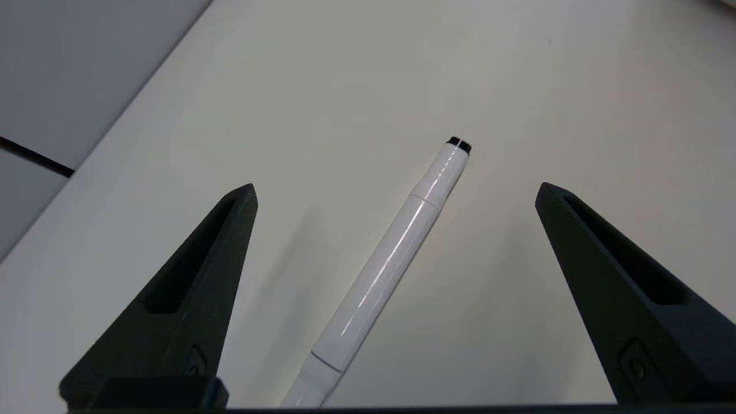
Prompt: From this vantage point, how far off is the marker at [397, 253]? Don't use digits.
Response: seven inches

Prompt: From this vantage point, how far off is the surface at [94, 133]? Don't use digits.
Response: eight inches

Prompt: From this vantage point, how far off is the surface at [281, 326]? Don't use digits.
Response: seven inches

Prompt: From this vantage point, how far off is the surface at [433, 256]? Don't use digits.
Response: seven inches

